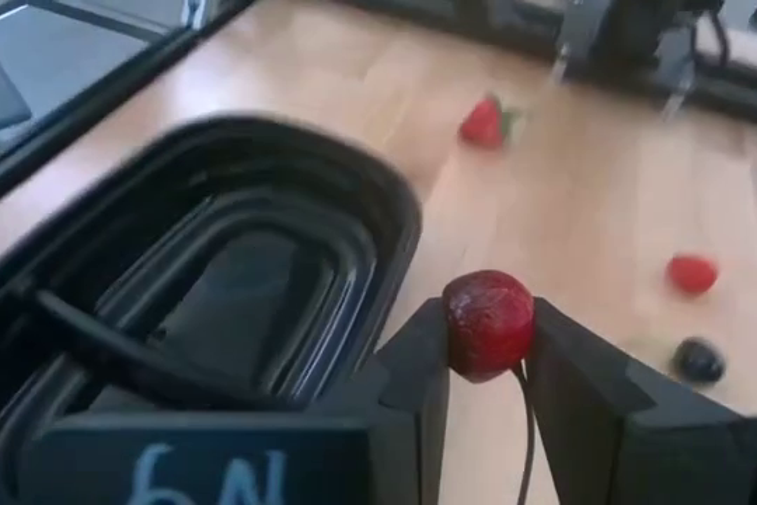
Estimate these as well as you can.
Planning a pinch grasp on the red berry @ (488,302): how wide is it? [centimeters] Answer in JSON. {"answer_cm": 1.7}
